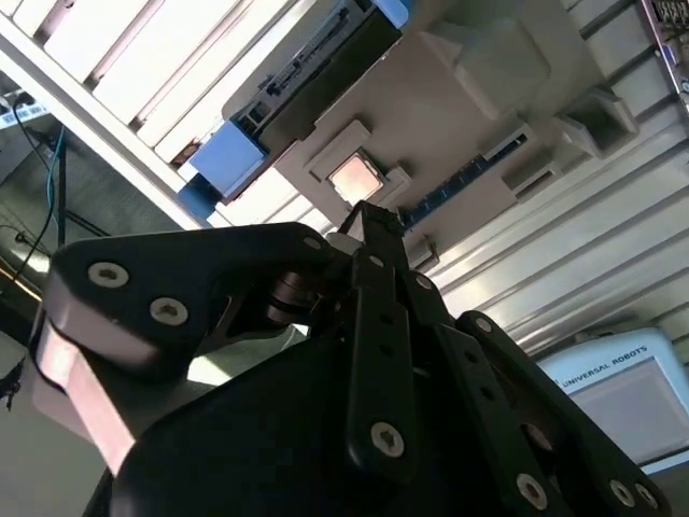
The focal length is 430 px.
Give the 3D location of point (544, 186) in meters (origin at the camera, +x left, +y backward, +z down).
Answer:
(-0.149, -0.314, -0.051)

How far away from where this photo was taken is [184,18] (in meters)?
0.290

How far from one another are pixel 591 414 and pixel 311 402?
0.466m

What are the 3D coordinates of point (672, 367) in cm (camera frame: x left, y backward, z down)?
(-30.8, -39.5, 10.4)

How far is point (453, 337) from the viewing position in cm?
9.9

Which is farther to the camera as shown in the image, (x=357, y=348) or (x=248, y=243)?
(x=248, y=243)

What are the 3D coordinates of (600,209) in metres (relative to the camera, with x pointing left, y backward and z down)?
(-0.214, -0.352, -0.039)

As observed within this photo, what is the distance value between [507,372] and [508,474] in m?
0.044

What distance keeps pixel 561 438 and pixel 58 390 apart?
0.102m

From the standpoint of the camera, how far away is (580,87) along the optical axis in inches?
11.63

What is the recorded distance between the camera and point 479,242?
1.220 feet

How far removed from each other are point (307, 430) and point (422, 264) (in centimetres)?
29.3

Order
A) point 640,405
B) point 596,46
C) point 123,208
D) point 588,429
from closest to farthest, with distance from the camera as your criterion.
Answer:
point 588,429 < point 596,46 < point 640,405 < point 123,208

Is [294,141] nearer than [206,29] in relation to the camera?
Yes

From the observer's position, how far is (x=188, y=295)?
0.257 feet

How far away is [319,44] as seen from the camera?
0.513 ft

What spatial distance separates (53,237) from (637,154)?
1465 mm

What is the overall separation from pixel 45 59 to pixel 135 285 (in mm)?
325

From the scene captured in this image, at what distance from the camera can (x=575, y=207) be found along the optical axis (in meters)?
0.352

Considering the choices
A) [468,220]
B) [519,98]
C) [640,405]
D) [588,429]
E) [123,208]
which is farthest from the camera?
[123,208]

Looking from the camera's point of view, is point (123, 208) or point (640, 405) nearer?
point (640, 405)

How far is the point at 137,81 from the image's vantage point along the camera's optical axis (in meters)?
0.312

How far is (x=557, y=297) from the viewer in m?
0.400
